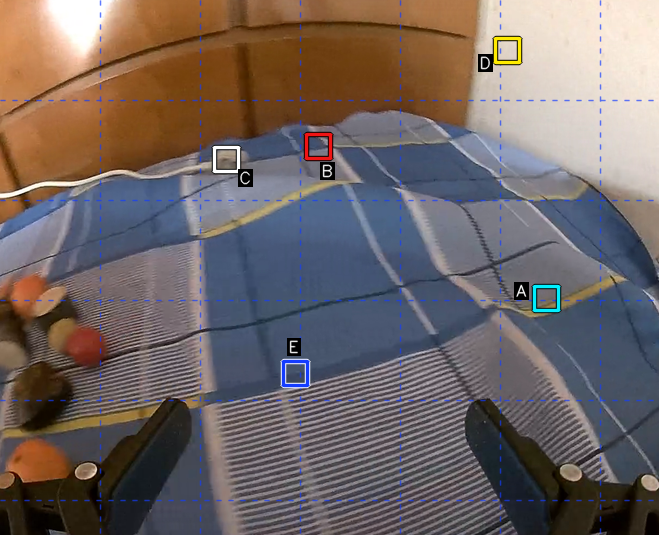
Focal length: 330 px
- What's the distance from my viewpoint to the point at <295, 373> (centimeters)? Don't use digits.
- sixteen centimetres
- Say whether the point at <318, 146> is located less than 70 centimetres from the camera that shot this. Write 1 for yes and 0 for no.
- 1
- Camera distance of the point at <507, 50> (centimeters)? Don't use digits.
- thirty-nine centimetres
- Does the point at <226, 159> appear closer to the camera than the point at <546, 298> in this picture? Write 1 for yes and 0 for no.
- 0
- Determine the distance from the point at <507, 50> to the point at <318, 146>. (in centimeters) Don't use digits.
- thirty-six centimetres
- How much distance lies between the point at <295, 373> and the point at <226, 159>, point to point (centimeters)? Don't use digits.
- twenty-five centimetres
